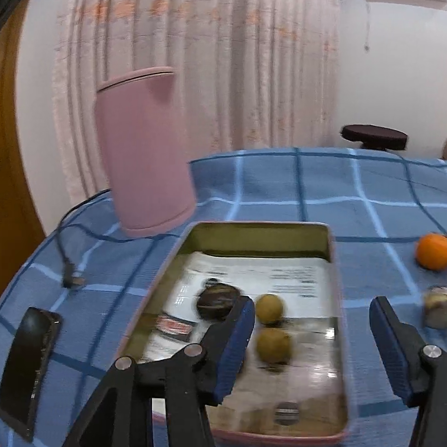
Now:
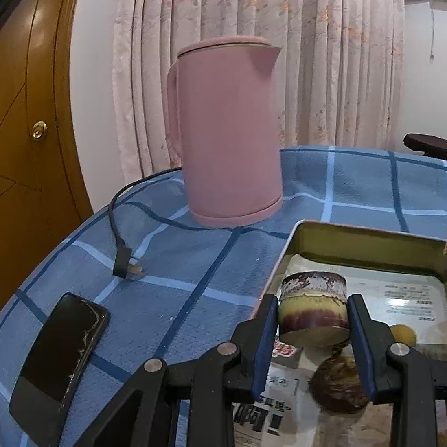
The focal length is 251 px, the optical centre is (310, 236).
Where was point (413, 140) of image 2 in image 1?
[350, 131]
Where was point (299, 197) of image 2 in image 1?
[211, 202]
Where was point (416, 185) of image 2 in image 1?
[321, 176]
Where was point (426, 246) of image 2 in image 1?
[304, 232]
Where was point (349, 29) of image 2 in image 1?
[280, 30]
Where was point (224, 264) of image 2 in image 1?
[145, 267]
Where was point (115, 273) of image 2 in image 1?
[64, 285]
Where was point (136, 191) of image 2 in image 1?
[78, 214]
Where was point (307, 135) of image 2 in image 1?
[241, 138]
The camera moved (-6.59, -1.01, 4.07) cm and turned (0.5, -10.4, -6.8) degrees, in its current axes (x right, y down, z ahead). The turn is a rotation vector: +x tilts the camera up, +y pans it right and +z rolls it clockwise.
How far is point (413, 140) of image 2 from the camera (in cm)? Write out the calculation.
Same point in image 1: (350, 131)
Lens distortion: too large to triangulate
Estimated depth ≈ 187.8 cm
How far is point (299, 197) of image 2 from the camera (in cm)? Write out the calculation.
Same point in image 1: (211, 202)
Lens distortion: too large to triangulate
Estimated depth ≈ 36.5 cm
